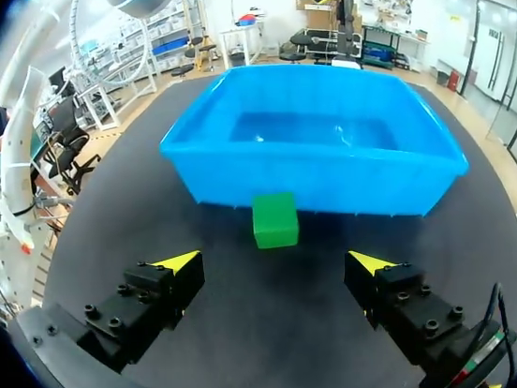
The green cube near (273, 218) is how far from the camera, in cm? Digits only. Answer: 13.1
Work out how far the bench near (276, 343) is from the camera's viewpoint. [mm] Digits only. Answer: 98
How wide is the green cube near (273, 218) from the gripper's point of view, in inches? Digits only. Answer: 1.2
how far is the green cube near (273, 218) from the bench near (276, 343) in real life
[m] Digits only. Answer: 0.086
